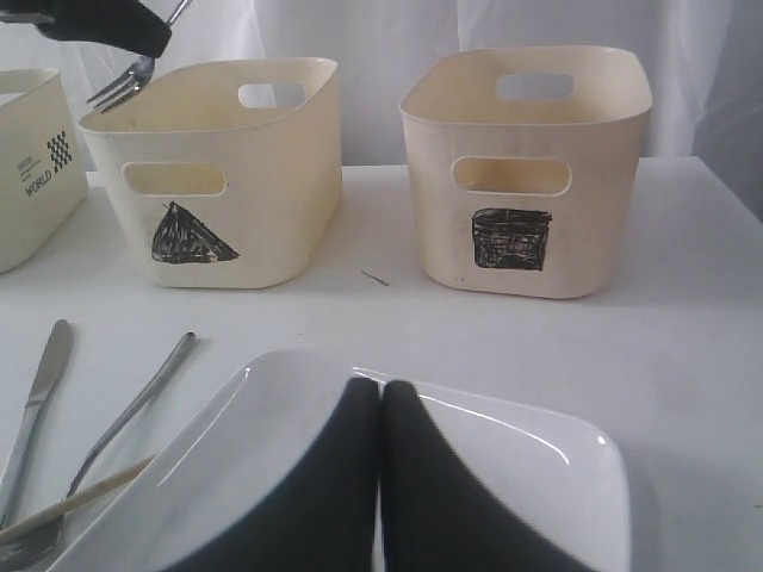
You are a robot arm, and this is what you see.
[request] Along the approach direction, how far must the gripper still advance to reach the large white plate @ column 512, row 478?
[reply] Roughly 14.2 cm ahead of the tips.
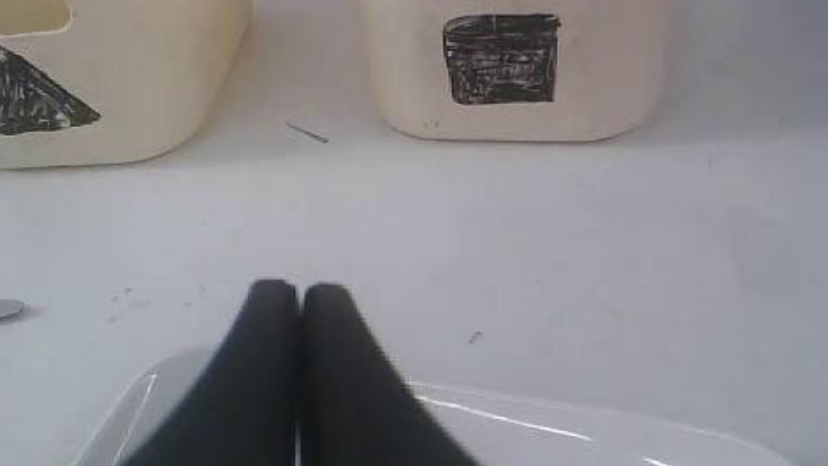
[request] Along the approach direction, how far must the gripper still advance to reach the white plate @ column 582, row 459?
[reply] Roughly 15.8 cm ahead of the tips.
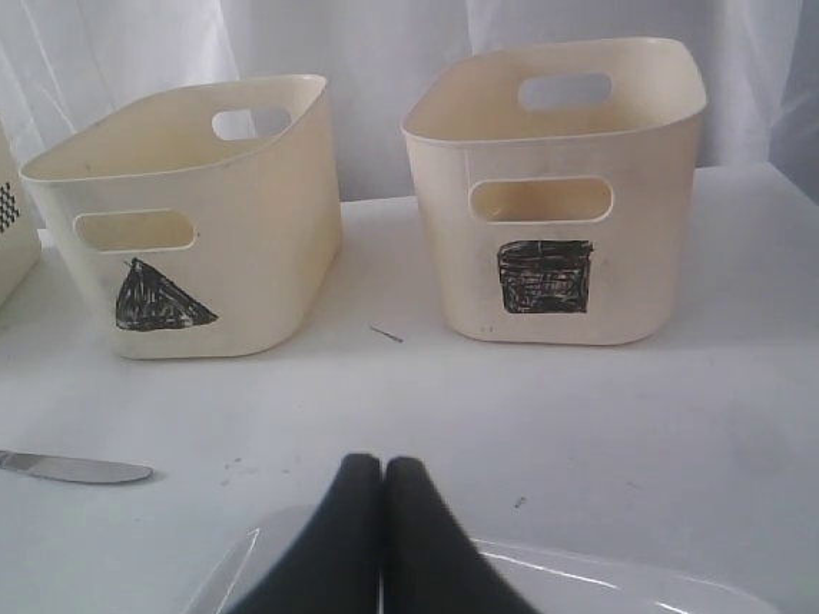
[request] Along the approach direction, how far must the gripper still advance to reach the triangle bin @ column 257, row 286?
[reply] Roughly 39.5 cm ahead of the tips.
